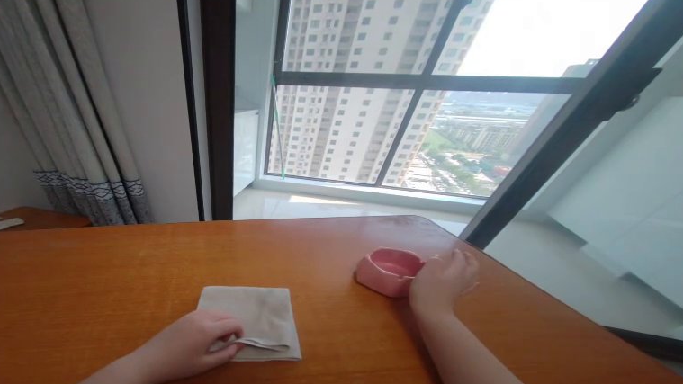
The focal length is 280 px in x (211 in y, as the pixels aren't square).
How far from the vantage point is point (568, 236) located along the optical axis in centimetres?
255.4

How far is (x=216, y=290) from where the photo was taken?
36.1 cm

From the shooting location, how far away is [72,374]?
19.6 cm

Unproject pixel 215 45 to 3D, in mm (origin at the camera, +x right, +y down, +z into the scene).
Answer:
(-360, -550, 838)

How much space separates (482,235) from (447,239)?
0.533 metres

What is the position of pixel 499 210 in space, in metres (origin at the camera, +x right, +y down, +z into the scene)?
(0.481, 0.095, 1.118)

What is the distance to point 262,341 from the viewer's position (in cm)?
28.9

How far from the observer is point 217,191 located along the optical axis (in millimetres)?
1048

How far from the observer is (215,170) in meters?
1.010

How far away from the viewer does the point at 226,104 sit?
931 mm

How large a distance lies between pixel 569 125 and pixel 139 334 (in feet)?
3.771

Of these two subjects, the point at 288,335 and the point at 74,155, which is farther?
the point at 74,155

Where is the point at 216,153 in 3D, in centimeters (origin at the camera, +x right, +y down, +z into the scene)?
(-44.4, -19.8, 98.0)

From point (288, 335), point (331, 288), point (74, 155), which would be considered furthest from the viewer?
point (74, 155)

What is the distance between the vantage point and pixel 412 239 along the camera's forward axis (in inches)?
26.16

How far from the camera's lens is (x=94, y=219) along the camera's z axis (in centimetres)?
84.2

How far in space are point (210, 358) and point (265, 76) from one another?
89.75 inches

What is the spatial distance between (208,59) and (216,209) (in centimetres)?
65.4

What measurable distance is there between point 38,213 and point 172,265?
3.507 ft

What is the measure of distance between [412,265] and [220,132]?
2.690 feet

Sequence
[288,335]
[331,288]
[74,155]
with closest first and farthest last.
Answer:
[288,335]
[331,288]
[74,155]
